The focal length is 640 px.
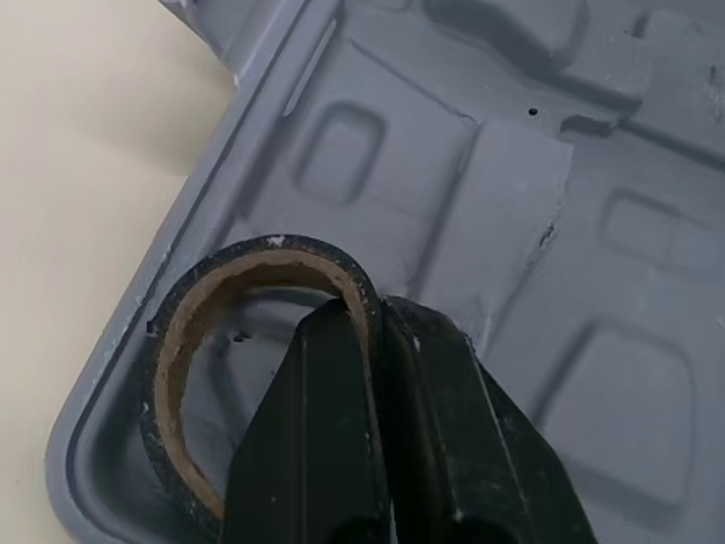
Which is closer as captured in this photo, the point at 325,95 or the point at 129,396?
the point at 129,396

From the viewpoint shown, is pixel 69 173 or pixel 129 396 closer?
pixel 129 396

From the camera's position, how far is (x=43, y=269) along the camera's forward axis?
0.118m

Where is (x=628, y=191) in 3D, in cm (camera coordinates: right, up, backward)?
(5.3, 1.6, -13.1)

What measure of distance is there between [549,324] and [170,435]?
0.070 m

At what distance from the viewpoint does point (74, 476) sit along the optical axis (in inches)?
3.55

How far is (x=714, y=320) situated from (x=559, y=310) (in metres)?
0.029

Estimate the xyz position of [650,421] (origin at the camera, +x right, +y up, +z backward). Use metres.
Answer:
(0.050, -0.026, -0.114)

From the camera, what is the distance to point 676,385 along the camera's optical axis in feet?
0.385

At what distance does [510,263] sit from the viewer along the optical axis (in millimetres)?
115

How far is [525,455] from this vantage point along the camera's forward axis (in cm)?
6.6

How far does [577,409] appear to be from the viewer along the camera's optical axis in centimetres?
11.4

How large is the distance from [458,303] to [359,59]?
0.056 m

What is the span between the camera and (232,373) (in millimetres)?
105

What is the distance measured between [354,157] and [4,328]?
73 millimetres

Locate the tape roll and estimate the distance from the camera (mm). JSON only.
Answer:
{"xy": [166, 377], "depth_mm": 91}

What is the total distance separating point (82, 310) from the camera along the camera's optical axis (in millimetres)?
116

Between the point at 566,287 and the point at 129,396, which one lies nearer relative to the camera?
the point at 129,396
